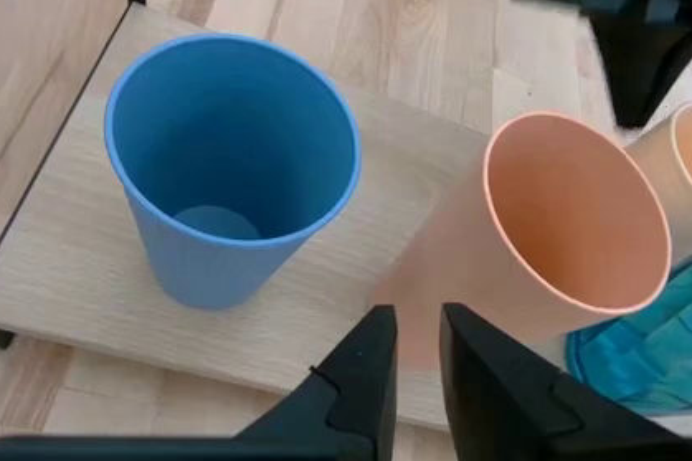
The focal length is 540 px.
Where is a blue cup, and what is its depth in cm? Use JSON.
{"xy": [232, 167], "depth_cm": 24.5}
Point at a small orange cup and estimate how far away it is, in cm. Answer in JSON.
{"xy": [577, 215], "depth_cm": 21.8}
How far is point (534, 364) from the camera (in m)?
0.076
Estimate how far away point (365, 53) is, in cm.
41.9
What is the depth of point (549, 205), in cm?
22.4
